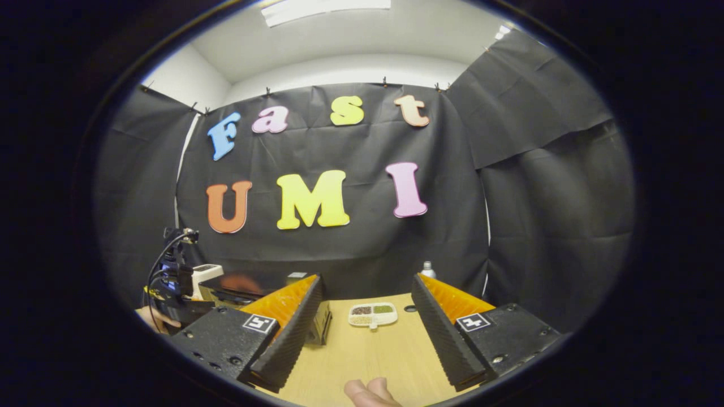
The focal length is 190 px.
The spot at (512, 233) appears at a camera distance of 635 mm.
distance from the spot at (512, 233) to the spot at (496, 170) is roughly 363 mm
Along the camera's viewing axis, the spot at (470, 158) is 870 mm out.
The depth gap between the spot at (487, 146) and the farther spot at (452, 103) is 176 mm.
